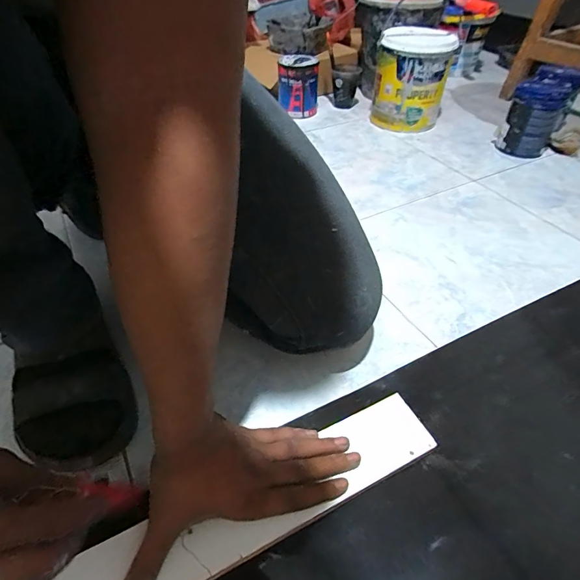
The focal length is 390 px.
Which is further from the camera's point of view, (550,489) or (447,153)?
(447,153)

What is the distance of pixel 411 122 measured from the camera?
1026 mm

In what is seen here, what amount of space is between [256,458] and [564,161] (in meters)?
1.00

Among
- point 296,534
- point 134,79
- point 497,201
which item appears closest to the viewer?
point 134,79

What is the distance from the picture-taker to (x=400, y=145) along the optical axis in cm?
98.9

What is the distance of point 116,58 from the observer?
0.639ft

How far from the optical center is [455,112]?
1155 millimetres

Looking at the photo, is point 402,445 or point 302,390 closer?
point 402,445

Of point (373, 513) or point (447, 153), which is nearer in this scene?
point (373, 513)

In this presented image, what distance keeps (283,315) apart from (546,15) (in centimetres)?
119.5

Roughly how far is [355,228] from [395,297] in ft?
0.64

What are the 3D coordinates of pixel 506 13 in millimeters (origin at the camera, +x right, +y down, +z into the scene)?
(816, -1044, 1461)

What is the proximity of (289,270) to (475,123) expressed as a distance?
38.14 inches

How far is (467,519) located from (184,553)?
0.27m

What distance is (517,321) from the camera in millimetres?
541

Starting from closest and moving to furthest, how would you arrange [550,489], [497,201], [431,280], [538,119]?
[550,489] < [431,280] < [497,201] < [538,119]

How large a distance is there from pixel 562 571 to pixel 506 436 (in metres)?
0.12

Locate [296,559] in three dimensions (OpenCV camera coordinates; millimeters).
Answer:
(5, 239, 343)

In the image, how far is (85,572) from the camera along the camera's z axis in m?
0.33

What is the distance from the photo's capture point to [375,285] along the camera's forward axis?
43.8cm

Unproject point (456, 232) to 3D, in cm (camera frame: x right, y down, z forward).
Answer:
(30.6, -10.6, 71.3)

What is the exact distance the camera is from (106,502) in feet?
0.97

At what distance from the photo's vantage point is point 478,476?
0.40m
